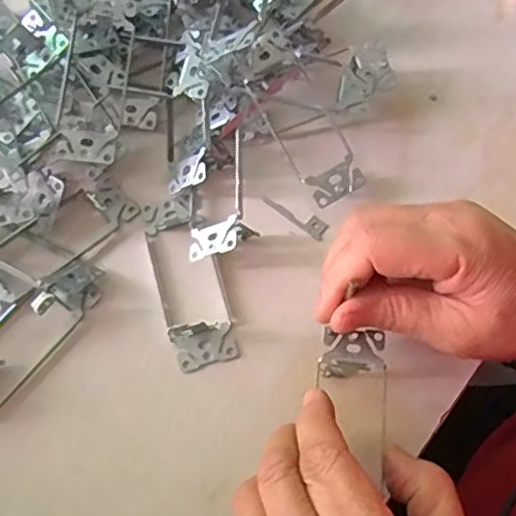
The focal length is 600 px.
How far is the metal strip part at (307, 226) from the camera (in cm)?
36.6
